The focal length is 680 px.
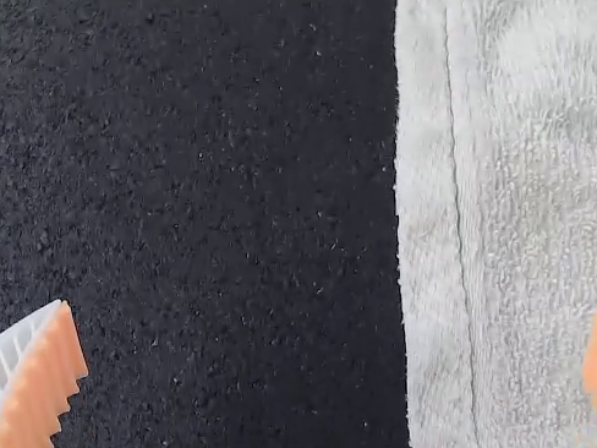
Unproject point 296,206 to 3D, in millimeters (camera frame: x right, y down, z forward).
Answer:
(0, -4, 151)

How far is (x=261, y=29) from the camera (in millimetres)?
164

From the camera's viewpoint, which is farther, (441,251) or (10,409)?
(441,251)

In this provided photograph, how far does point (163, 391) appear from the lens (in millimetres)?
139

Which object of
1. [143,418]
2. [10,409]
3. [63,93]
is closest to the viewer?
[10,409]

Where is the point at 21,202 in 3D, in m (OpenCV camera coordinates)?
(-0.068, -0.005, 0.152)

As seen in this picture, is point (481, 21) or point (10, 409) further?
point (481, 21)

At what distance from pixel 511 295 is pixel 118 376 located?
0.292ft

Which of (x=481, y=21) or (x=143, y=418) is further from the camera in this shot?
(x=481, y=21)

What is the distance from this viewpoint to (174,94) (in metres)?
0.159

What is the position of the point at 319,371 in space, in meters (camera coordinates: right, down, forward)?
(0.004, 0.031, 0.140)

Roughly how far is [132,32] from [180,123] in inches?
1.22

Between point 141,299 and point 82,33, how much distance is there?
7.4 centimetres

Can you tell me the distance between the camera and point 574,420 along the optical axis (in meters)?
0.133

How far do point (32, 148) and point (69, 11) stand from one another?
1.63 inches

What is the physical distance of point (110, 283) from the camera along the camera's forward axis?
14.6 cm

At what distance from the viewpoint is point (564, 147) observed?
15.1 centimetres

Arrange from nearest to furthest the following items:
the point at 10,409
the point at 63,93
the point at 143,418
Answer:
1. the point at 10,409
2. the point at 143,418
3. the point at 63,93

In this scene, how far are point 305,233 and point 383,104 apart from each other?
0.038 meters

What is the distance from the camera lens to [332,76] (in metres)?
0.163

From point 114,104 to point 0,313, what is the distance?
59 millimetres

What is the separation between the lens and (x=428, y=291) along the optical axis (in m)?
0.144

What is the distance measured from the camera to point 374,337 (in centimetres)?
14.2
